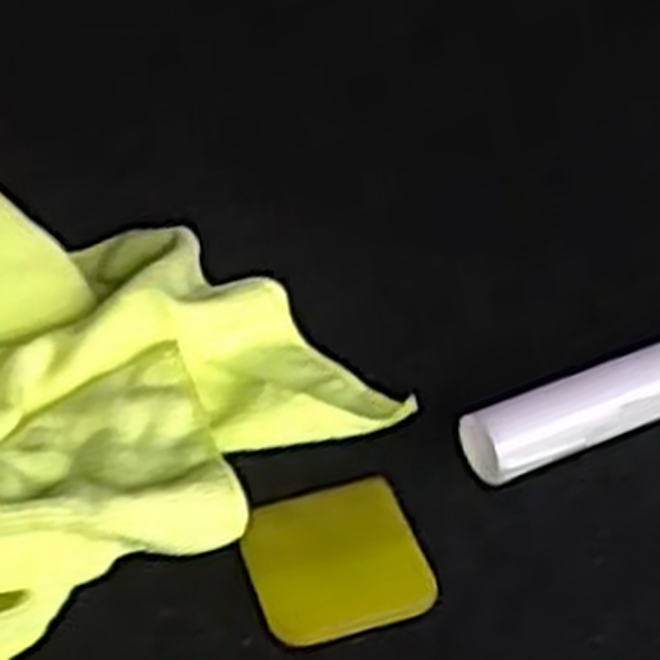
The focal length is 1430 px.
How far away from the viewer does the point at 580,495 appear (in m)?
0.588

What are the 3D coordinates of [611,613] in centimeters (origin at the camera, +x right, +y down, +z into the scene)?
(10.4, 10.4, 53.5)

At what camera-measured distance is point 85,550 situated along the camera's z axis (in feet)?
1.748

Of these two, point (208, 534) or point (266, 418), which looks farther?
point (266, 418)

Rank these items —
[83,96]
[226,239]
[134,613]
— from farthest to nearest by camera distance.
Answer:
1. [83,96]
2. [226,239]
3. [134,613]

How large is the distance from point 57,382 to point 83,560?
0.350ft

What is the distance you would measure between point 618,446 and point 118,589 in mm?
216

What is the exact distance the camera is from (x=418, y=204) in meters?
0.838

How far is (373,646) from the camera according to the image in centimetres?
52.9

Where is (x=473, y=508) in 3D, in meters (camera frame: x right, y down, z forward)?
(0.058, 0.073, 0.587)

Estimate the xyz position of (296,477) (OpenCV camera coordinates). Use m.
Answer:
(-0.014, 0.062, 0.606)

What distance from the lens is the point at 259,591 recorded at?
54.1cm

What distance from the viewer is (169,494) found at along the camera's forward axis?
53.9 centimetres

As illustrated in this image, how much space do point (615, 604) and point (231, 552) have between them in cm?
14.5

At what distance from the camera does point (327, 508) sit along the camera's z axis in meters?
0.575

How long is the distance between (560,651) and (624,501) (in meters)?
0.084

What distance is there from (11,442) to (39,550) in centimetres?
6.8

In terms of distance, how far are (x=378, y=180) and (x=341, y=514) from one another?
0.919 feet

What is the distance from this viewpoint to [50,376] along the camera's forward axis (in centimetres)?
61.5

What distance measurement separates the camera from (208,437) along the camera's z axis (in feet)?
1.917

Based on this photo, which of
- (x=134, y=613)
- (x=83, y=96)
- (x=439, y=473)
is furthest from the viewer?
(x=83, y=96)

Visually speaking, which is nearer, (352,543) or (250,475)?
(352,543)
